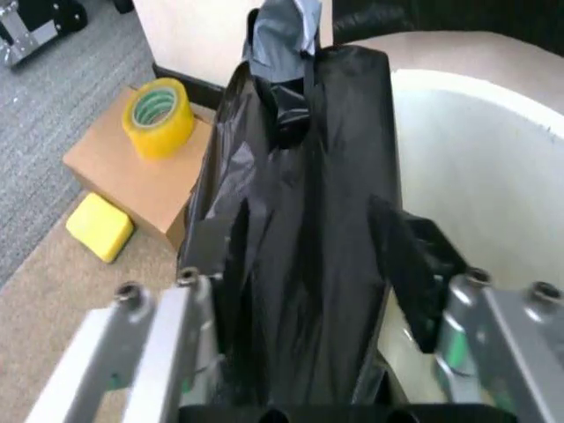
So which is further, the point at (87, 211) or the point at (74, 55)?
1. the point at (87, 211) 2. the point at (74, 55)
2
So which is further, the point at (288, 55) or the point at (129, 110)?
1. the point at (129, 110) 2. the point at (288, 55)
1
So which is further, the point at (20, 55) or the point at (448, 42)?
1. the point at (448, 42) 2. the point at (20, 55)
2
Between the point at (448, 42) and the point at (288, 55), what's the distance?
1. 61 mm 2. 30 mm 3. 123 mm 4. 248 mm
4
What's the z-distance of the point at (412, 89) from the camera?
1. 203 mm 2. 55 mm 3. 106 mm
1
